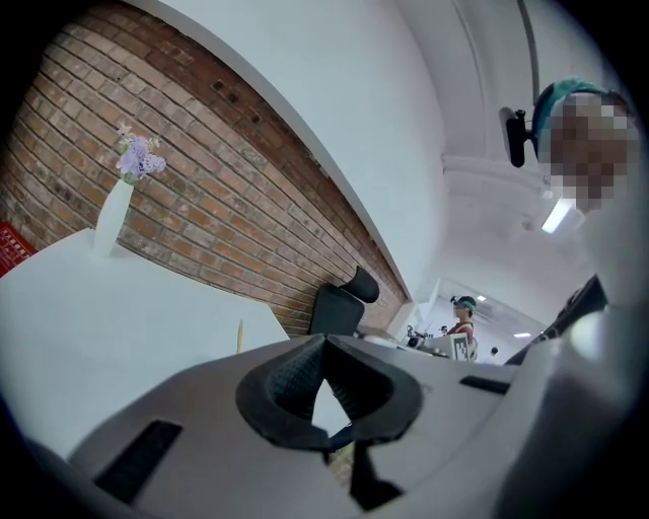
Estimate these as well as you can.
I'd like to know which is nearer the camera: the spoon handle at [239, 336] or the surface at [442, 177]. spoon handle at [239, 336]
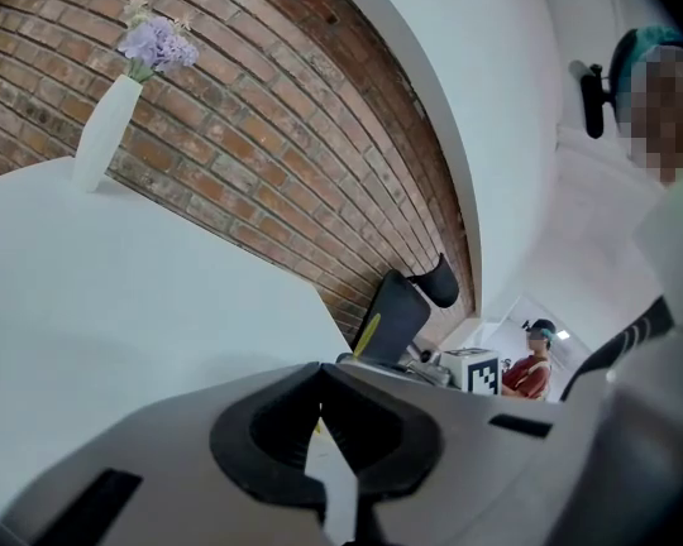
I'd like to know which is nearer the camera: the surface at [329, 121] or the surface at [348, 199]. surface at [329, 121]
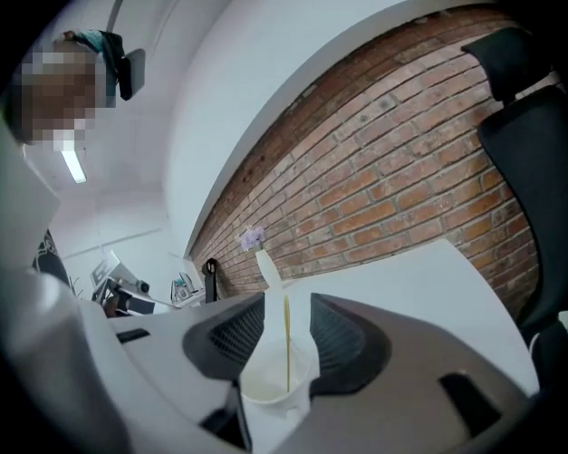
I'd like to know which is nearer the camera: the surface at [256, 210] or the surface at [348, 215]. surface at [348, 215]
